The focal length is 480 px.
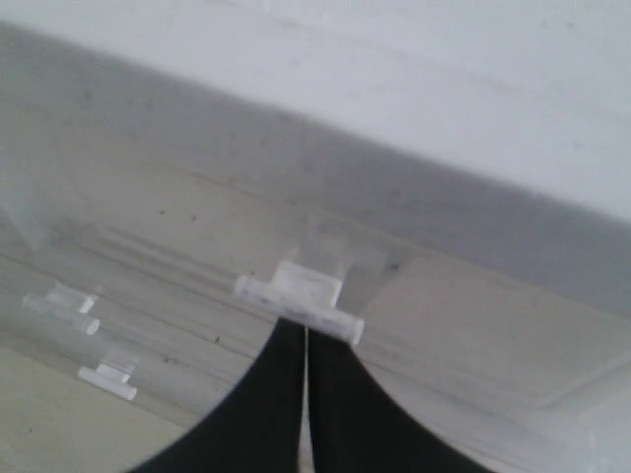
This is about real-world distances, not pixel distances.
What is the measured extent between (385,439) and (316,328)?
0.115 feet

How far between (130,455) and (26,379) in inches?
3.03

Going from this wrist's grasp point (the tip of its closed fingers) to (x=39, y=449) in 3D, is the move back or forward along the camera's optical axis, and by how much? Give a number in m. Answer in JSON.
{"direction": "forward", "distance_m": 0.135}

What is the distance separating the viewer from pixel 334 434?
0.068m

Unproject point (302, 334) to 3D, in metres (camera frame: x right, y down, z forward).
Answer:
(-0.002, 0.025, 0.102)

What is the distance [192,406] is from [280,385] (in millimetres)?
213

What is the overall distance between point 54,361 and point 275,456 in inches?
10.67

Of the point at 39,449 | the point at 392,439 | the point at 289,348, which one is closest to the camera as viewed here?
the point at 392,439

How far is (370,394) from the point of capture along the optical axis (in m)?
0.080

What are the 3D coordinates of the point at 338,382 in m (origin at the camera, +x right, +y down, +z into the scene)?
(0.004, 0.029, 0.084)

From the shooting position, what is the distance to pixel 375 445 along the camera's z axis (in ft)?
0.214

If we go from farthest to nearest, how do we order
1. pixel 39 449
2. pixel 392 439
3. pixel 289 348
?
pixel 39 449
pixel 289 348
pixel 392 439

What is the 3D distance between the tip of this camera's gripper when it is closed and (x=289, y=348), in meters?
0.026

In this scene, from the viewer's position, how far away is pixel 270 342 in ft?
0.323

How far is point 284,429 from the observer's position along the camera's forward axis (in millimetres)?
69

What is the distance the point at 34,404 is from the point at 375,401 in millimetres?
261

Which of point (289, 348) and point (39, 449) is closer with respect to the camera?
point (289, 348)

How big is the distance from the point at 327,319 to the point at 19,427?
24.5 centimetres

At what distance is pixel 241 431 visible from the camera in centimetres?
6.8

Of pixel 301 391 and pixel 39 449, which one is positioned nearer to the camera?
pixel 301 391

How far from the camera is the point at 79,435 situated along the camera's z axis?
260mm

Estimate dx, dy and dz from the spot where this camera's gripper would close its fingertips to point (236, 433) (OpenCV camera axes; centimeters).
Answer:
(-1.0, -0.2, -5.2)

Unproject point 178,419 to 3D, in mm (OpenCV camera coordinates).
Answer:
(-74, 112, 270)

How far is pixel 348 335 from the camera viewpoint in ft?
0.324

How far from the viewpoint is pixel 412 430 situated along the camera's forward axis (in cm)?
7.1
